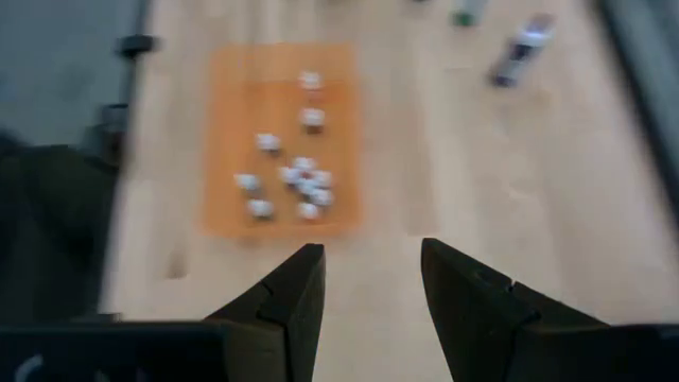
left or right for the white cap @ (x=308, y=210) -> From what I can see, left.
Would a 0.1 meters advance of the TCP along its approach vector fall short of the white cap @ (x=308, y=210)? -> yes
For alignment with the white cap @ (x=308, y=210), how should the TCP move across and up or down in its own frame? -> It's 0.054 meters to the left and 0.116 meters down in the gripper's frame.
